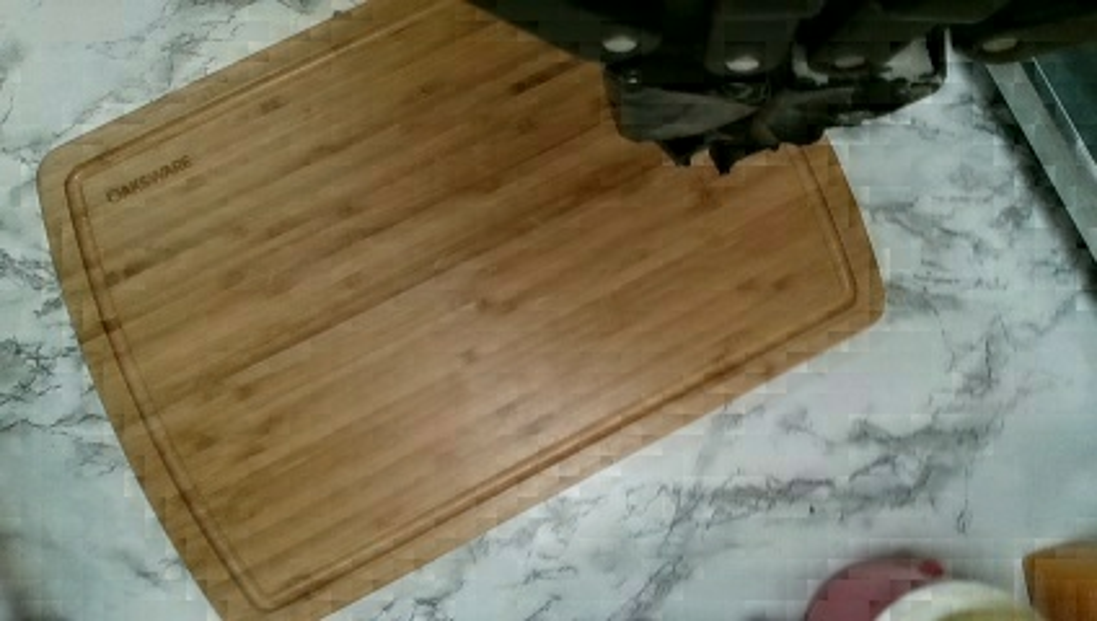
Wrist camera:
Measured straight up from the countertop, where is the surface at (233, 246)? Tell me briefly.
Relative to the countertop, the height of the surface at (233, 246) is 1.5 centimetres.
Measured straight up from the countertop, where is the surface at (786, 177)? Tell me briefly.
Measured up from the countertop, the surface at (786, 177) is at 1.8 centimetres.
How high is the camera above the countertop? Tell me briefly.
The camera is 46.1 centimetres above the countertop.
